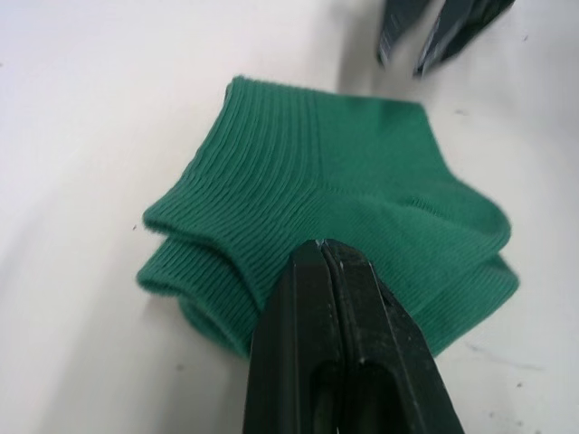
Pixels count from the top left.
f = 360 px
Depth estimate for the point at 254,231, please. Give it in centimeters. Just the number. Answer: 10.0
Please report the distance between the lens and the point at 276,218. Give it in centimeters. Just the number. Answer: 10.6
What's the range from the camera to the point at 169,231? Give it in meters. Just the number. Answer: 0.095
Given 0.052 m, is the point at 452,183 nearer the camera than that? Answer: no
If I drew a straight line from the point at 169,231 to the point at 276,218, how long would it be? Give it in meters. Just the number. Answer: 0.030
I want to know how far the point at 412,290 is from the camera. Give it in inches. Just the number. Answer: 3.6
